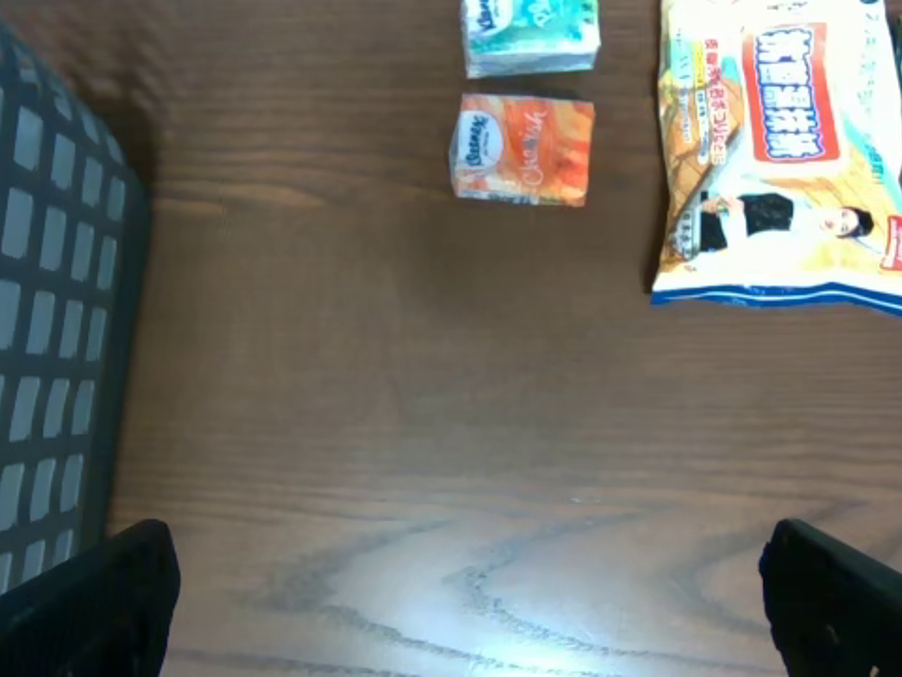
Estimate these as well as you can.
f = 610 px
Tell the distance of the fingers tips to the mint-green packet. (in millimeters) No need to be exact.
308
